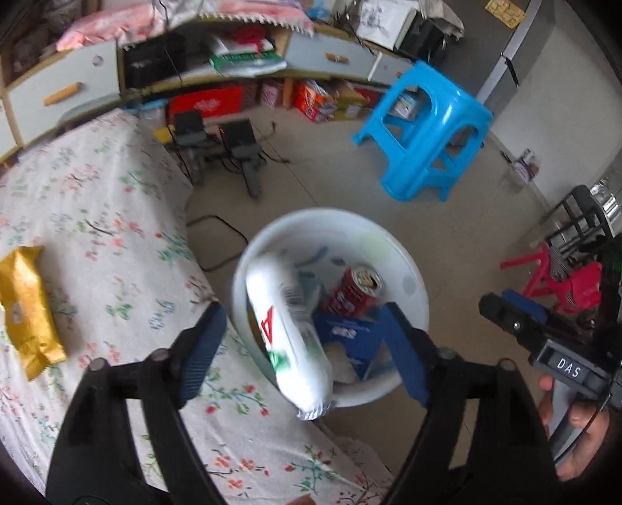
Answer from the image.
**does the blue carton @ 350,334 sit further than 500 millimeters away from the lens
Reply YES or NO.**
NO

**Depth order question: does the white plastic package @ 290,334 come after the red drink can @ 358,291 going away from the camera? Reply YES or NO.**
NO

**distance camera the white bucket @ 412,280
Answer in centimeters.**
23.2 centimeters

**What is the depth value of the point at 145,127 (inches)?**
10.5 inches

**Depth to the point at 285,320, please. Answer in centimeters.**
15.4 centimeters

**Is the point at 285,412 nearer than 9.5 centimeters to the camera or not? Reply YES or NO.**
NO

